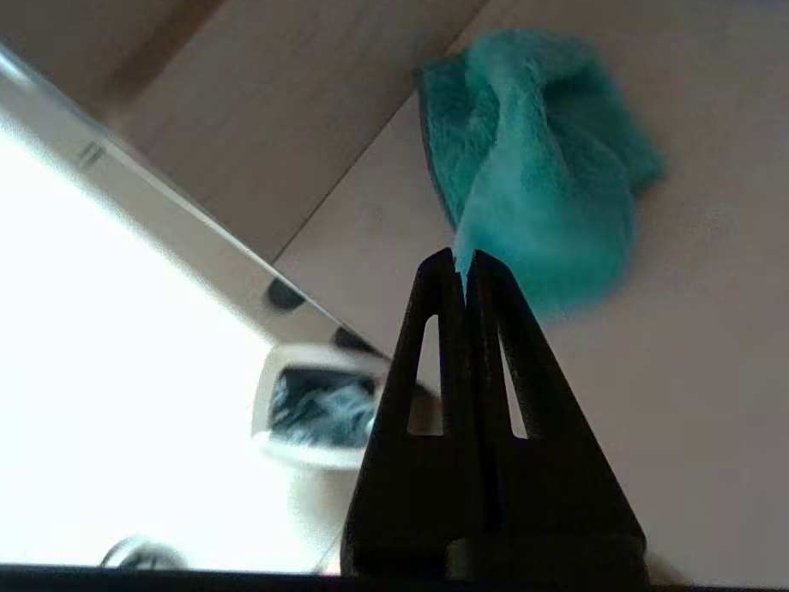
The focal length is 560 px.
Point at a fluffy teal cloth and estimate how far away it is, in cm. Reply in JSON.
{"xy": [545, 161], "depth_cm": 25.8}
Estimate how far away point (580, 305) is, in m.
0.308
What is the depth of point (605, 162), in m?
0.280
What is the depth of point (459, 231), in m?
0.292
